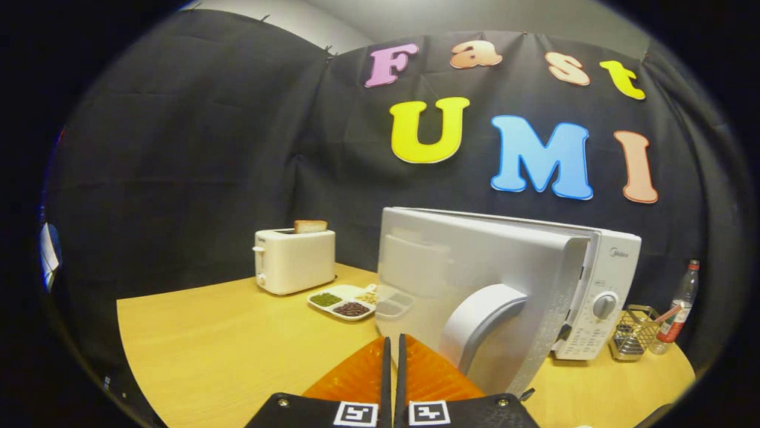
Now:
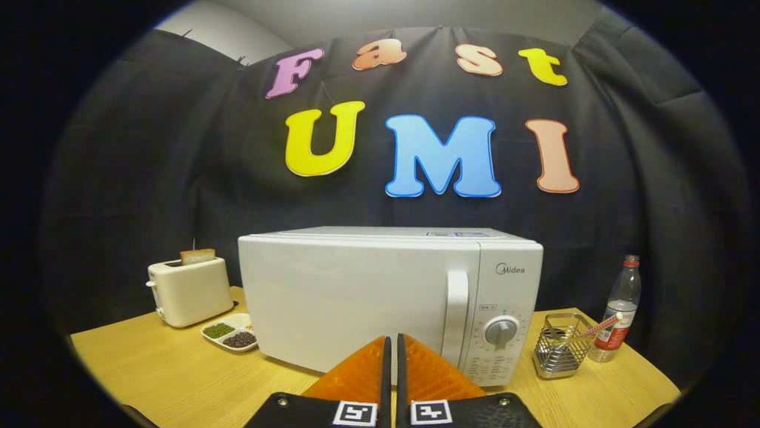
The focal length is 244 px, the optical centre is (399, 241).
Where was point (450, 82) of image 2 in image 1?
[545, 88]
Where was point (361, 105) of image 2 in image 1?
[466, 102]
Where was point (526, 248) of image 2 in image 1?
[630, 238]
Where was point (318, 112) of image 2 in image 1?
[423, 105]
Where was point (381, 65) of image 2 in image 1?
[479, 66]
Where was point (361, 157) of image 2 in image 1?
[466, 151]
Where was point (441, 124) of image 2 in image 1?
[541, 127]
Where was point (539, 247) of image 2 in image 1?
[638, 239]
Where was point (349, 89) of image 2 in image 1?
[450, 85]
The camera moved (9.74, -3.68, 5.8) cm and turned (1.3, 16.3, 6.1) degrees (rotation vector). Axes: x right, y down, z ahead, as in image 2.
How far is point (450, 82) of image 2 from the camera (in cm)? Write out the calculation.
Same point in image 1: (545, 88)
Lens distortion: too large to triangulate
Depth by eye ≈ 66.6 cm
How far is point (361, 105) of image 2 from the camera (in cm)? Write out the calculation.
Same point in image 1: (466, 102)
Lens distortion: too large to triangulate
Depth by eye ≈ 71.2 cm
